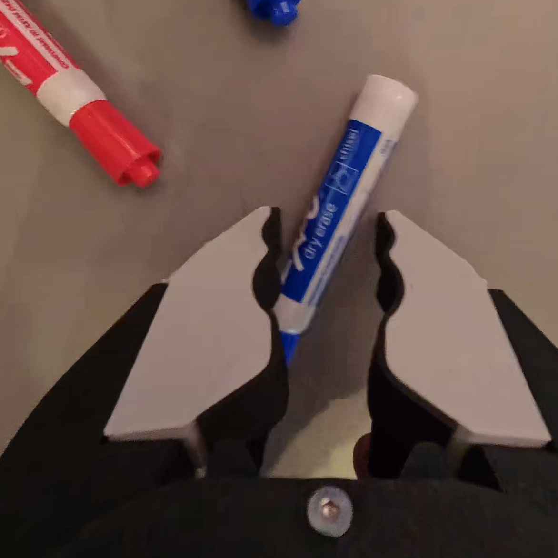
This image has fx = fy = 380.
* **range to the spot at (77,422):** 70 mm.
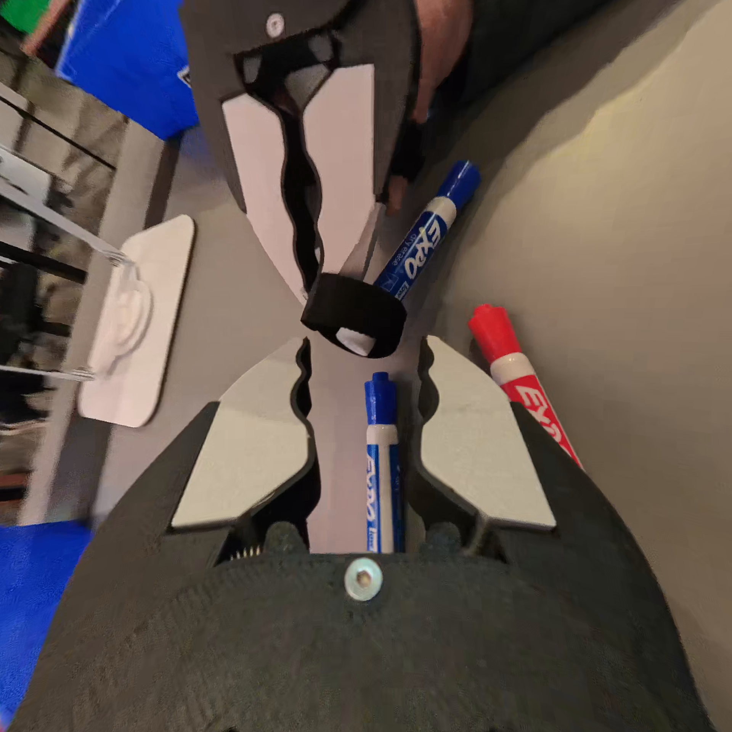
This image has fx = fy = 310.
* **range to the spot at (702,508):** 110 mm.
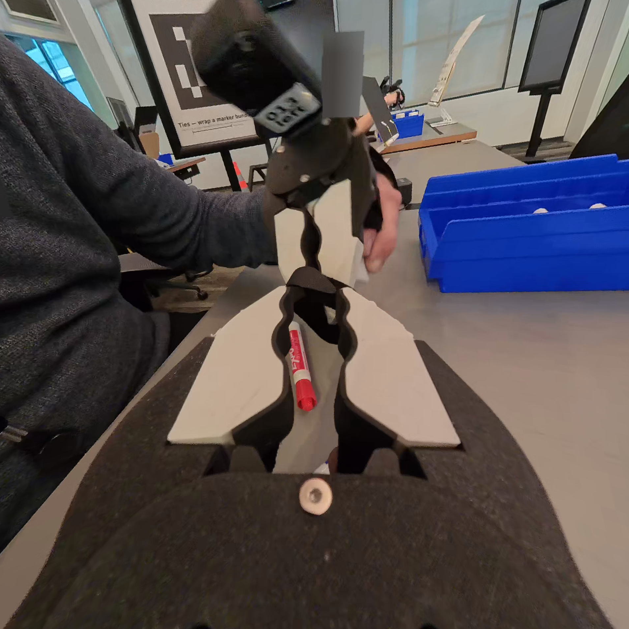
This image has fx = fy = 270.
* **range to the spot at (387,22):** 3607 mm.
